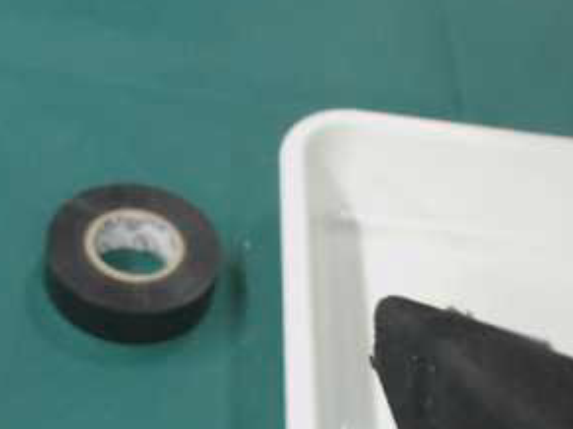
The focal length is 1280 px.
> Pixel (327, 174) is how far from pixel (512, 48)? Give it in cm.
About 17.3 cm.
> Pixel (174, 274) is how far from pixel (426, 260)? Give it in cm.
About 11.2 cm.
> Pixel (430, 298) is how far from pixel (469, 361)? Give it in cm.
About 38.4 cm.
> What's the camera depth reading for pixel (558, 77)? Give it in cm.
About 62.9 cm.
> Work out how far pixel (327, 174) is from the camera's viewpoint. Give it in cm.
About 50.9 cm.
